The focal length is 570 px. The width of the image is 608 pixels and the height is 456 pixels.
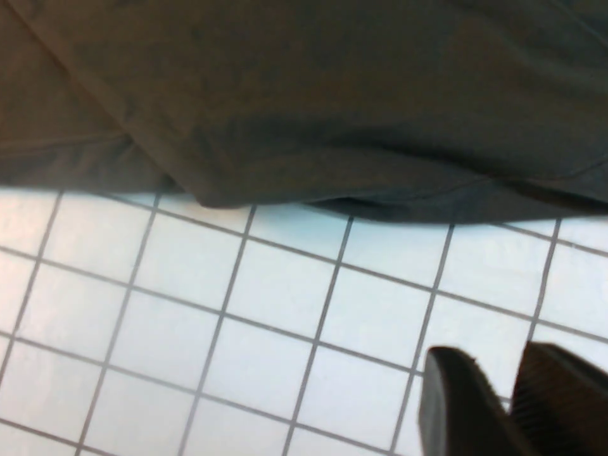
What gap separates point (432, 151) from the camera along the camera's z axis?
0.287m

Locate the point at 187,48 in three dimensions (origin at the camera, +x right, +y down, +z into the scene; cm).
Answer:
(-6.0, -9.3, 29.7)

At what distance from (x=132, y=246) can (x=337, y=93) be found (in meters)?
0.130

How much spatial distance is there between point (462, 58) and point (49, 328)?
24.8 cm

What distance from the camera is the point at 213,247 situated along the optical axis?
0.955 ft

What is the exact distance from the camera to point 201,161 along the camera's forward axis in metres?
0.289

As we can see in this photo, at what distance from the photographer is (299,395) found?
0.280m

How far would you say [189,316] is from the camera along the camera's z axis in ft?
0.942

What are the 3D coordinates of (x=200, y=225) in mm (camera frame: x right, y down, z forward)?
(-53, -1, 293)

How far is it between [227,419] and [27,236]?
5.47 inches

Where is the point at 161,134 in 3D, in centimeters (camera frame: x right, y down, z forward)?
(-7.3, -4.8, 29.2)

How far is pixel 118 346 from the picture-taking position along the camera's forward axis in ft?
0.940

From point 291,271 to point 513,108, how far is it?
135mm

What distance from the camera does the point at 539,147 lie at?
0.284 m

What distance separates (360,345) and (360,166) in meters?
0.088

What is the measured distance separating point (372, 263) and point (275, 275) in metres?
0.049

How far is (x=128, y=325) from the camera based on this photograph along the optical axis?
11.32 inches

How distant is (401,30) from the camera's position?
0.966 feet
